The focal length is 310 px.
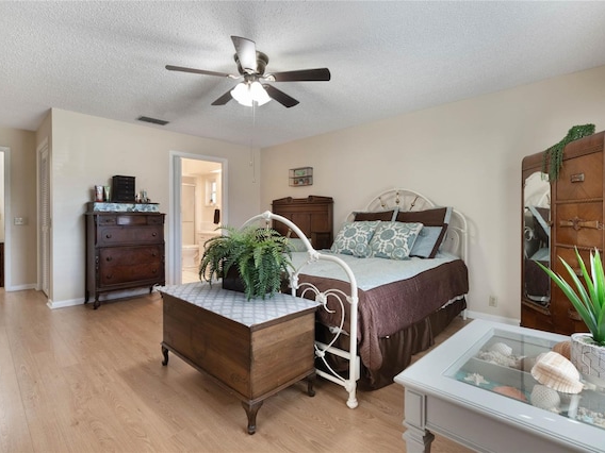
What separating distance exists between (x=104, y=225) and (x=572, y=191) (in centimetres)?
461

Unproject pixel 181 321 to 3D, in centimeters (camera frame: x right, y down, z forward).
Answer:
(-82, 64, 207)

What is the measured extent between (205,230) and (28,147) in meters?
3.75

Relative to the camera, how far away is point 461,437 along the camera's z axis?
0.95 meters

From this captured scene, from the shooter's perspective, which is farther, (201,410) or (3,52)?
(3,52)

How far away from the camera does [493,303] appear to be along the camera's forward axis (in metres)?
3.32

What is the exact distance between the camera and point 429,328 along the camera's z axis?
260 cm

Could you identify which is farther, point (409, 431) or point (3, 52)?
point (3, 52)

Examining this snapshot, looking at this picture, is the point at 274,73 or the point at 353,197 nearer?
the point at 274,73

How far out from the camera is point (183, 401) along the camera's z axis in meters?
1.88

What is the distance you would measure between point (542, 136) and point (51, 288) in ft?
18.7

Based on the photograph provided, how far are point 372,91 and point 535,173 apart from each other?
5.42ft

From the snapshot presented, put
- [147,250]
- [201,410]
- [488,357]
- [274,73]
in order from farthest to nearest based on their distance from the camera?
[147,250]
[274,73]
[201,410]
[488,357]

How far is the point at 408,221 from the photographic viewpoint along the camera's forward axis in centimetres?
361

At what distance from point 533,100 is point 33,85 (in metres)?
4.87

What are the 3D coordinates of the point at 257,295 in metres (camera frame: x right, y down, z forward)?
(-0.28, 0.43, 1.91)

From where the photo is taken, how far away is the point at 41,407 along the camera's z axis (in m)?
1.79

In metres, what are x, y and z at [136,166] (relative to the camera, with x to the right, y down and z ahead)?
(-2.38, -0.86, 4.38)

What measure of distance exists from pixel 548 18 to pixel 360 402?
274 cm

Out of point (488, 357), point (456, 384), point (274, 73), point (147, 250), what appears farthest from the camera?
point (147, 250)

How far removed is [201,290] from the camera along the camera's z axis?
83.8 inches

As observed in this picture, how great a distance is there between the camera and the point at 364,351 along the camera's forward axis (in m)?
1.87

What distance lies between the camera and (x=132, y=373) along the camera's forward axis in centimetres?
219
